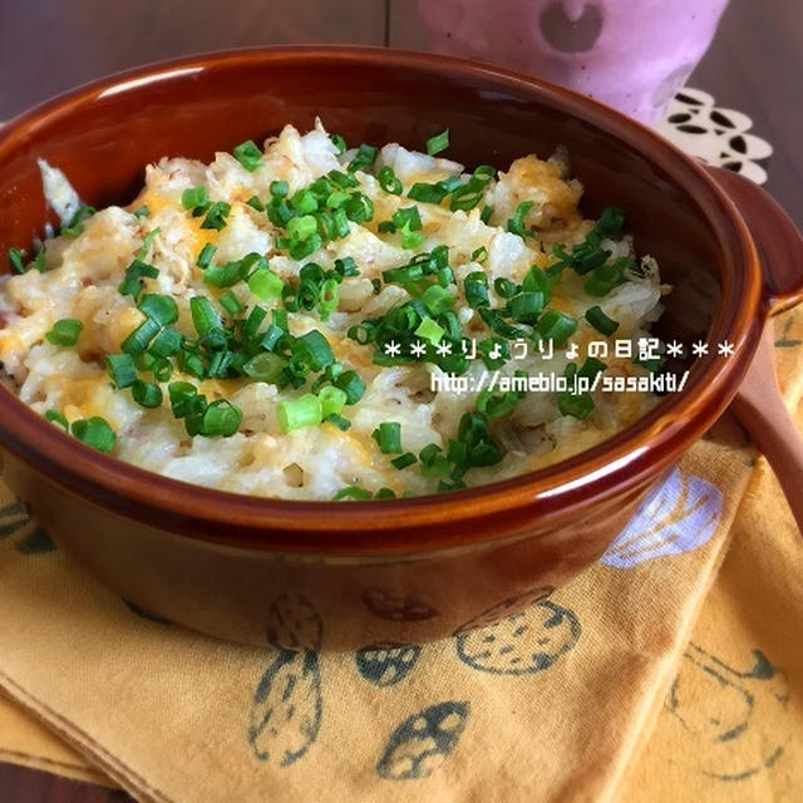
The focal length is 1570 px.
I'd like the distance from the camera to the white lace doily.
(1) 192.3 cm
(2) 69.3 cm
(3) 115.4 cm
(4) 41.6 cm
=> (4) 41.6 cm
